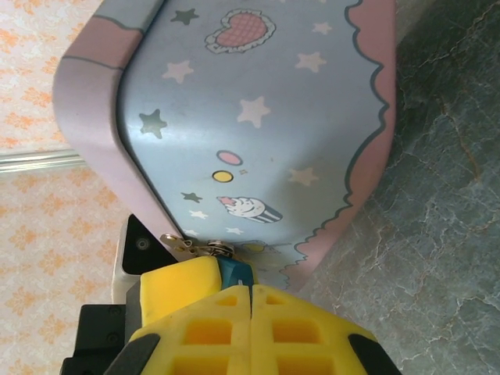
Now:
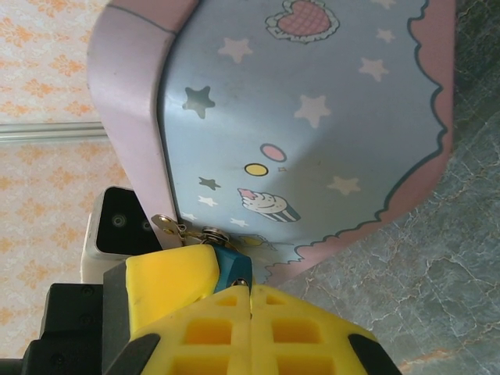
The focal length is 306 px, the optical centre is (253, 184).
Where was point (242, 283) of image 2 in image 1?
on the gripper
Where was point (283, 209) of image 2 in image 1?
moved
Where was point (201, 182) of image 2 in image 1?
moved
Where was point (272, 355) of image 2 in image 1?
on the gripper
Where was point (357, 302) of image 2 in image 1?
[385, 336]
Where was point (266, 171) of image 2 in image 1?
moved
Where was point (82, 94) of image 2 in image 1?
hidden
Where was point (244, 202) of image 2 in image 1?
moved
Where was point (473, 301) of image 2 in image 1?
out of view
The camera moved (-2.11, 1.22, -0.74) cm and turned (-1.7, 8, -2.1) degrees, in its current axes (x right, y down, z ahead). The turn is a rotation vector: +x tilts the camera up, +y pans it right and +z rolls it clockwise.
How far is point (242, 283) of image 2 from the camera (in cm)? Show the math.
Same point in image 1: it moves with the camera, so can't triangulate
Depth by eye ≈ 11.0 cm
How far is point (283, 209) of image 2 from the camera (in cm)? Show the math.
Same point in image 1: it moved, so can't triangulate
Depth by eye ≈ 8.9 cm
